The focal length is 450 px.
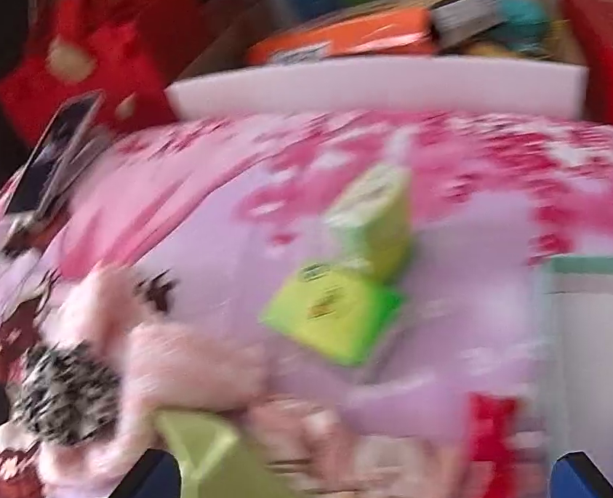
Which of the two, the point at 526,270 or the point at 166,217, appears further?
the point at 166,217

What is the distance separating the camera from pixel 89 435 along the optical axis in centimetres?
20.0

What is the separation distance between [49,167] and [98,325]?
0.855 feet

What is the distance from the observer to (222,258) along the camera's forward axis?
0.299m

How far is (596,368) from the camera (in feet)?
0.606

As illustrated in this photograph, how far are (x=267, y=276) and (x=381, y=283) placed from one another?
73mm

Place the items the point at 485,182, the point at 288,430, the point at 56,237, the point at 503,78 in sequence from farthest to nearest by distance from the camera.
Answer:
1. the point at 56,237
2. the point at 503,78
3. the point at 485,182
4. the point at 288,430

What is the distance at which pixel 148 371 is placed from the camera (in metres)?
0.198

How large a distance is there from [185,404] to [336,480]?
0.256 ft

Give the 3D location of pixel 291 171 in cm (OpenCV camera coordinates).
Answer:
(-1.2, -6.0, 34.4)

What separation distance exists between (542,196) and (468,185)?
2.04 inches

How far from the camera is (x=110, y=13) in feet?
1.402

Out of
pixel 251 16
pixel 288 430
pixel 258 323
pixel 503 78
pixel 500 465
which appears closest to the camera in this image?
pixel 500 465

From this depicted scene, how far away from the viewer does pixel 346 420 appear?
0.205 meters

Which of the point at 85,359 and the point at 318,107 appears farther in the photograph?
the point at 318,107

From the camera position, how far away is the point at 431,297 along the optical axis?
241mm

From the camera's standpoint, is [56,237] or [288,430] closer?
[288,430]

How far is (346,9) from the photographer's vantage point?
0.536m

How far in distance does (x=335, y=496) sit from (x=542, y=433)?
3.61 inches

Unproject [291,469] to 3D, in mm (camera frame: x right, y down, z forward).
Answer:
(-8, 94, 177)

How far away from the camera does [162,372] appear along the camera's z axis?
7.76 inches

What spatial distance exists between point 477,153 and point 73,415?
31.7 cm

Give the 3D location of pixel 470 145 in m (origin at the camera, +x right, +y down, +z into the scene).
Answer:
(0.123, -0.083, 0.322)
